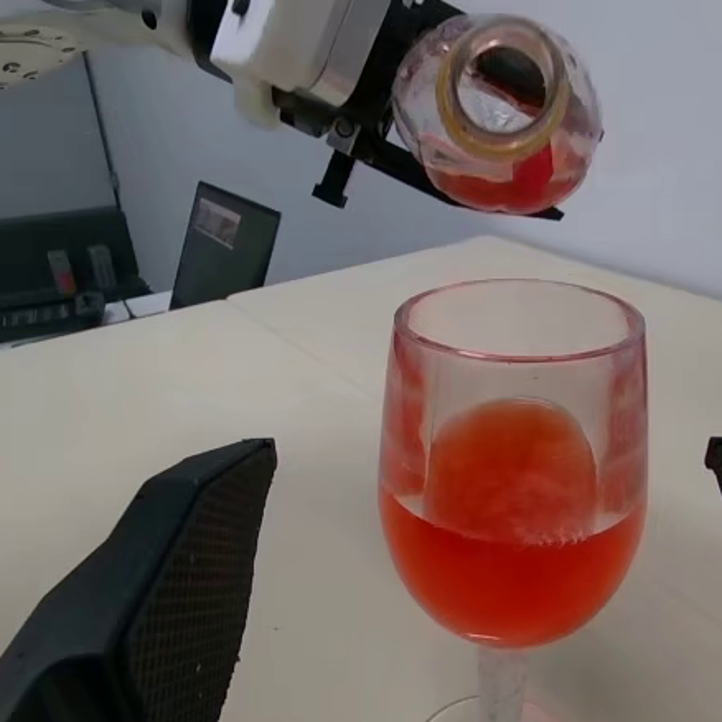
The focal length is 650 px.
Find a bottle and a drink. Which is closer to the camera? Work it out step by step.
Bottle: at (475, 135), depth ≈ 16.2 cm
Drink: at (508, 551), depth ≈ 14.0 cm
Comparison: 14.0 < 16.2
Closer: drink
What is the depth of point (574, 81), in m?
0.160
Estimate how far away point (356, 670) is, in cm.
27.2
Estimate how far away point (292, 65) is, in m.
0.165
